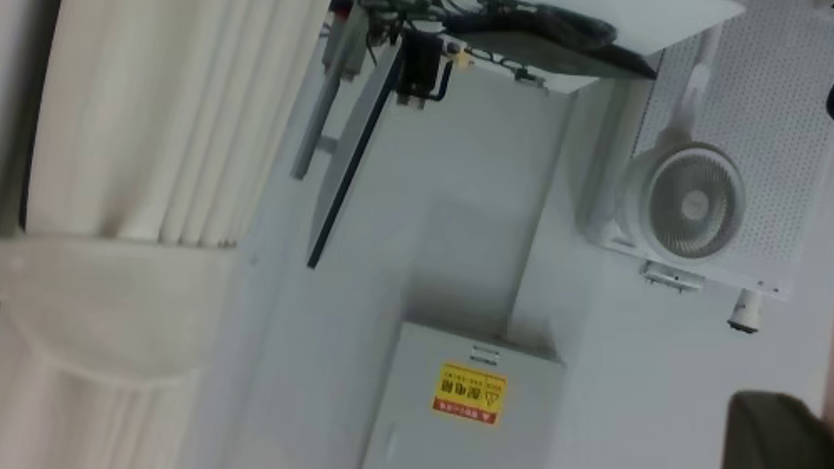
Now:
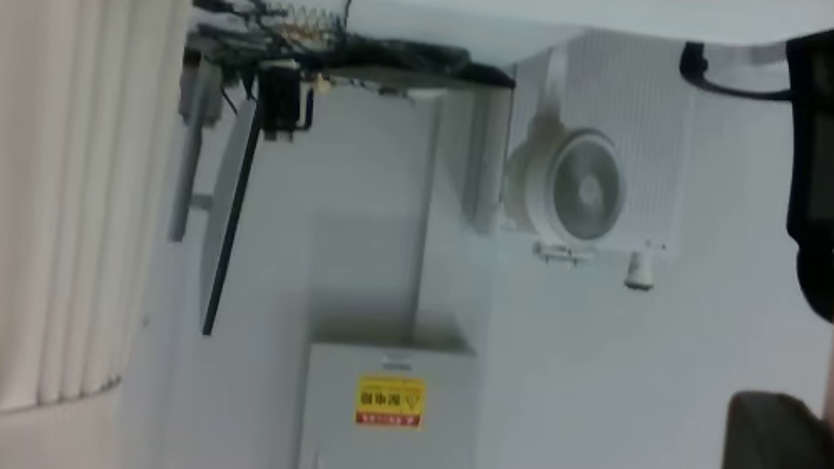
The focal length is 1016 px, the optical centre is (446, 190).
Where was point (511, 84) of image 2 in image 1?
[651, 77]
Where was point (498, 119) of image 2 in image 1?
[628, 128]
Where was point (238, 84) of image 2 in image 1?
[383, 40]
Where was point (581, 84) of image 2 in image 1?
[720, 108]
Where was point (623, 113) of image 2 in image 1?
[759, 144]
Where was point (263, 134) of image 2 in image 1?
[396, 96]
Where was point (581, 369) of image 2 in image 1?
[669, 400]
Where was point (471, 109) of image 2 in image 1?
[603, 114]
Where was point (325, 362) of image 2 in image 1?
[413, 342]
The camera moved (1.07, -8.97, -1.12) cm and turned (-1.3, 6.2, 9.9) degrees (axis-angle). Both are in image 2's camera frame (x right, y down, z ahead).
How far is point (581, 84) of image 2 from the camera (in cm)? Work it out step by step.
Match in image 1: (720, 108)
Lens distortion: small
With the camera's turn undone = (720, 108) rotated by (1.3, -6.2, -9.9) degrees = (586, 51)
Shift in y = 51 − 84 = -33 px
Pixels from centre = 51 − 190 = -139 px
Depth = (focal length × move down − pixels from centre × move ahead) / shift = (1016 × (-8.97) − (-139) × (-1.12)) / (-33) = (-9113.52 − 155.68) / (-33) = -9269.2 / (-33) = 280.9 cm
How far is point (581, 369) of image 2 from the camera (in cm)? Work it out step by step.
Match in image 1: (669, 400)
Lens distortion: small
With the camera's turn undone = (669, 400) rotated by (1.3, -6.2, -9.9) degrees = (586, 341)
Shift in y = 341 − 369 = -28 px
Pixels from centre = 341 − 190 = 151 px
Depth = (focal length × move down − pixels from centre × move ahead) / shift = (1016 × (-8.97) − 151 × (-1.12)) / (-28) = (-9113.52 − (-169.12)) / (-28) = -8944.4 / (-28) = 319.4 cm
